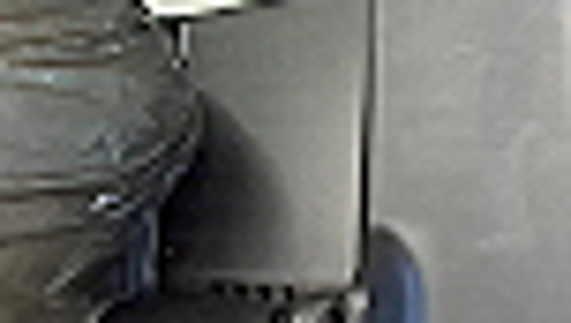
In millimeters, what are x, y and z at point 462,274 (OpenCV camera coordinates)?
(106, 69, 423)

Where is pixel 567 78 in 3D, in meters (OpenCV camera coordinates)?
(0.166, -0.048, 0.430)

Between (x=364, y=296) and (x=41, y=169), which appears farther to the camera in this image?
(x=364, y=296)

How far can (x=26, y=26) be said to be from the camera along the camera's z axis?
354 mm

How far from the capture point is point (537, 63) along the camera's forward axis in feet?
1.44

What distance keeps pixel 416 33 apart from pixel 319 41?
0.10 m

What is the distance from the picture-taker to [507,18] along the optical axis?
1.477 ft

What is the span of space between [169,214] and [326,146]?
0.473 ft

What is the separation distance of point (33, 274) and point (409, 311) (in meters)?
0.23

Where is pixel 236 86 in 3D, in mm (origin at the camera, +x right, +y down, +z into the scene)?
(-41, -62, 568)

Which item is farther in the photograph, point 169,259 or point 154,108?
point 169,259

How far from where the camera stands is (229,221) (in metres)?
0.53

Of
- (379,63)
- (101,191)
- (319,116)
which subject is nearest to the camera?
(101,191)

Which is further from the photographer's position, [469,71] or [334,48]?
[334,48]

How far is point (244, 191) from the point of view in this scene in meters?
0.53

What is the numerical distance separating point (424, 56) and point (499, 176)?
0.09 metres

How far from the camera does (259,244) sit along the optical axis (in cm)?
51.3

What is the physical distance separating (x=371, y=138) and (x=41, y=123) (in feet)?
0.72

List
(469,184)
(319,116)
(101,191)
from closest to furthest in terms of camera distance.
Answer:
(101,191) < (469,184) < (319,116)

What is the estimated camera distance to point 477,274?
42.1 centimetres

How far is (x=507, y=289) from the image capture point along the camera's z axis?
415mm

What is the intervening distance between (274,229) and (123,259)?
12.4 cm

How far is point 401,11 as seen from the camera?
47.9 centimetres
